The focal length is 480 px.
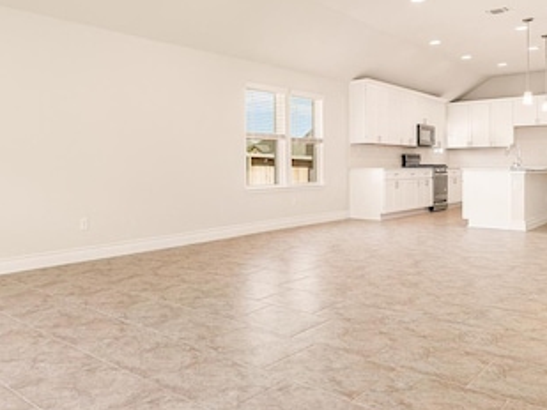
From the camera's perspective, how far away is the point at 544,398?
92.9 inches

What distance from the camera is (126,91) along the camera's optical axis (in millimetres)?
5589

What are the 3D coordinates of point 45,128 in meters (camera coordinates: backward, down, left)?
(-4.80, -0.82, 2.43)

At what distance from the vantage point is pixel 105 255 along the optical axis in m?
5.43

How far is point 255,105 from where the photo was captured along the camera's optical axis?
7658mm

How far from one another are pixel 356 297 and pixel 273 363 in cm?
147

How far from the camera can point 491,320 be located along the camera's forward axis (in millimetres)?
3459

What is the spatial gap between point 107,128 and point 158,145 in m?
0.78

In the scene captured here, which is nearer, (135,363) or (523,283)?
(135,363)

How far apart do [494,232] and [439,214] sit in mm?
2945

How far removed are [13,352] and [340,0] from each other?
549cm

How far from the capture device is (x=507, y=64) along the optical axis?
1095 cm

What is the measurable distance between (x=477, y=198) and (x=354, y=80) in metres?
3.15

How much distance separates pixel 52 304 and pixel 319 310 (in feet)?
6.60

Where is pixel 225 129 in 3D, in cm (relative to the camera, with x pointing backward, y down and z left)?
(-697, -111, 73)

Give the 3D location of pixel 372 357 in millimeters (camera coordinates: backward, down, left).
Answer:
(-2752, 810, -505)

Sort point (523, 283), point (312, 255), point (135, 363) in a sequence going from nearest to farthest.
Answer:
point (135, 363)
point (523, 283)
point (312, 255)

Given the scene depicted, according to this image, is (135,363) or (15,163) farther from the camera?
(15,163)

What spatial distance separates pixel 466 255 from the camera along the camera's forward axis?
19.1 ft

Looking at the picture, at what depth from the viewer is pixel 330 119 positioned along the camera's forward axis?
359 inches

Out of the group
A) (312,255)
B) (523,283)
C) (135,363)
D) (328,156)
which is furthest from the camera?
(328,156)

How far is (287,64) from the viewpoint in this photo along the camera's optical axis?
25.9 feet

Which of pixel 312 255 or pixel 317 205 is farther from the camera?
pixel 317 205
